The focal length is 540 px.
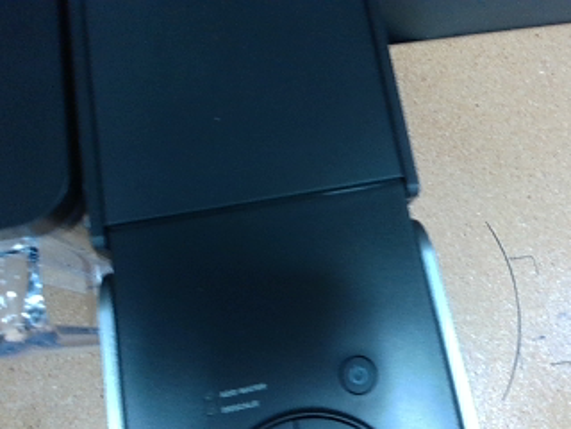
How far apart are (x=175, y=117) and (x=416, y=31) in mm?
408

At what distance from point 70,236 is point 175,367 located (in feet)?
0.266

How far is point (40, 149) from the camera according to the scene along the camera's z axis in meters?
0.197

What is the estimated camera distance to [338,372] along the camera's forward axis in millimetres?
184

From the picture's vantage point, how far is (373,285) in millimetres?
192

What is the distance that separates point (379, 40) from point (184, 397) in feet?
0.490

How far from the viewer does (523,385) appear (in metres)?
0.482

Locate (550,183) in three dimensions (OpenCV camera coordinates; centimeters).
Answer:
(24.6, -3.0, 52.9)

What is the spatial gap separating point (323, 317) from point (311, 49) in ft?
0.335

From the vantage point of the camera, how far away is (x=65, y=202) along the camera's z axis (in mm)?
198

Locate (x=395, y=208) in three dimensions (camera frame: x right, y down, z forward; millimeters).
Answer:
(37, -2, 199)

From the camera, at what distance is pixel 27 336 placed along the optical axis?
0.226m

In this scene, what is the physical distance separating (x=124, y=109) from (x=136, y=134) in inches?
0.43

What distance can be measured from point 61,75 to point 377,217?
0.128 m

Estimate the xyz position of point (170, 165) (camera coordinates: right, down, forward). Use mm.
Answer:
(-45, -18, 199)

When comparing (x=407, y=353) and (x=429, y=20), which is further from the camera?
(x=429, y=20)

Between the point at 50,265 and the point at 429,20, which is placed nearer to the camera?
the point at 50,265

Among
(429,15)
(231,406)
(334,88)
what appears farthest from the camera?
(429,15)

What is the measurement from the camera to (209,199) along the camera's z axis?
0.197 m

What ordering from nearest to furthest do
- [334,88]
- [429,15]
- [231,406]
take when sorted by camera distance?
1. [231,406]
2. [334,88]
3. [429,15]

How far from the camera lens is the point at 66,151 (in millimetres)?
198

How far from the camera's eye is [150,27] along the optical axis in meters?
0.211

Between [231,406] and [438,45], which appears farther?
[438,45]
